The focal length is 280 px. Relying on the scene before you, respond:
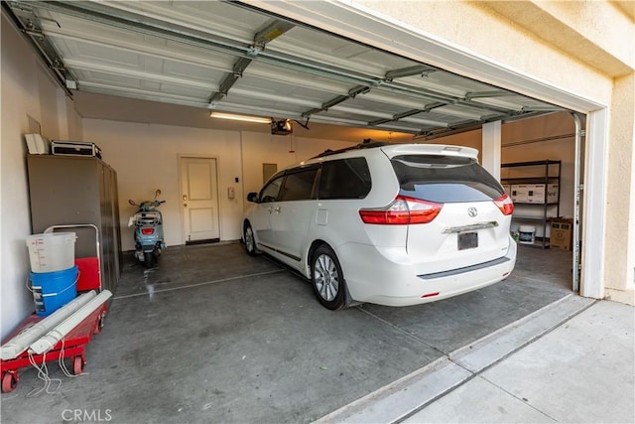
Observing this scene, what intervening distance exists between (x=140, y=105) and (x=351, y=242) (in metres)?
4.68

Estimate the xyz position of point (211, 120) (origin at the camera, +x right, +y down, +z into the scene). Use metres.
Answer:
(-2.26, -1.95, 6.05)

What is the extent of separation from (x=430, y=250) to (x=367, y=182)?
0.75 metres

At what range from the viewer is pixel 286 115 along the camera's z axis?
432 cm

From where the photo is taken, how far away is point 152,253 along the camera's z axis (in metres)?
4.89

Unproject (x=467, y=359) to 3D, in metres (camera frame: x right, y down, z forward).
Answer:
(1.12, 1.10, 2.11)

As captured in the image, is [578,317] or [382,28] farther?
[578,317]

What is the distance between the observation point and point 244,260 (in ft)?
17.2

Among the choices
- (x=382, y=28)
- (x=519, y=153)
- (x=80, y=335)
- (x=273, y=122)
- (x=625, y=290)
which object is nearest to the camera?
(x=382, y=28)

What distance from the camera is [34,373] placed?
201 cm

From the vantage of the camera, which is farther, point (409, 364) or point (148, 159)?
point (148, 159)

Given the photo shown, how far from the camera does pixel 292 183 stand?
3.86 metres

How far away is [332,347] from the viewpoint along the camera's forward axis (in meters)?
2.29

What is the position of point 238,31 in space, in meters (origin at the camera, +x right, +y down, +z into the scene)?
(-0.59, -1.36, 2.13)

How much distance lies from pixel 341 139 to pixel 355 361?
7058mm

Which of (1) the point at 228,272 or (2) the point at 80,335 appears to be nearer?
(2) the point at 80,335

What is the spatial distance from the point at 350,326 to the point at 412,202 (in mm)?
1297

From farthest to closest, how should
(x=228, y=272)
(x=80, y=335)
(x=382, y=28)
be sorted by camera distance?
(x=228, y=272)
(x=80, y=335)
(x=382, y=28)

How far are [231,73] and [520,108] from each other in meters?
3.97

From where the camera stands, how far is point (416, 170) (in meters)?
2.31

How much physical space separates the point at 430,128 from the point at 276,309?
4.68 m

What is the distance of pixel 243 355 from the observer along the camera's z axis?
7.18 feet

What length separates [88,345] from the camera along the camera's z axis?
2369 millimetres
